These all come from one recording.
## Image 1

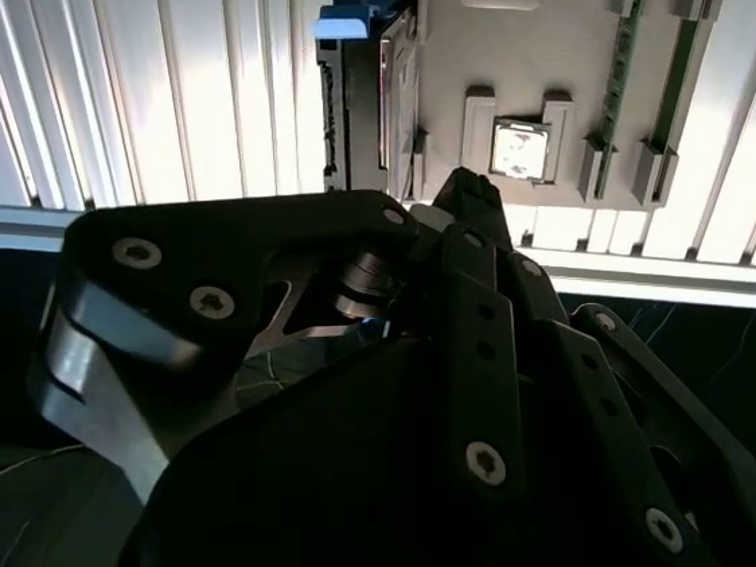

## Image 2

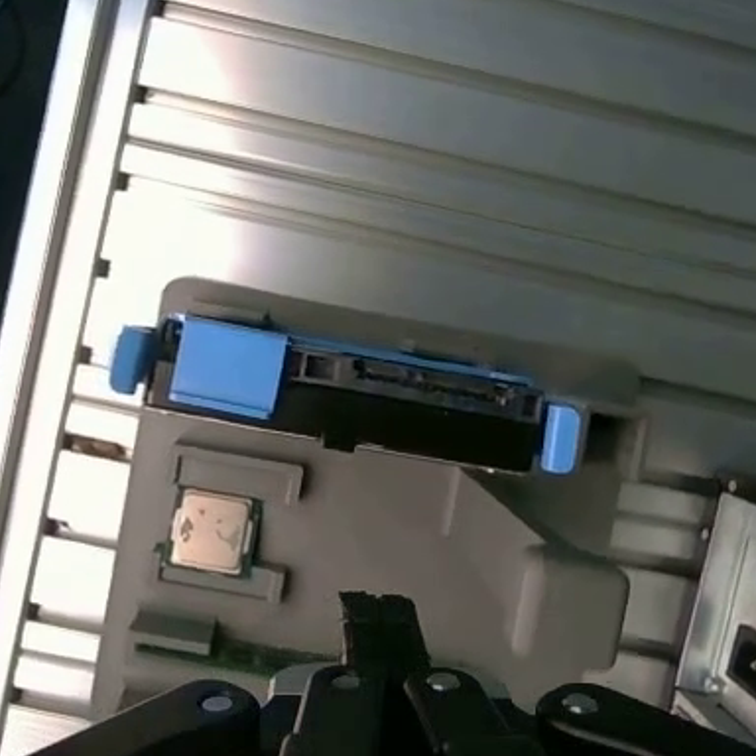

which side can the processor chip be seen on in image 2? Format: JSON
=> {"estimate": "left"}
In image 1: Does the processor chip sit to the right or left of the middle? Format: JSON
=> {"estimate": "right"}
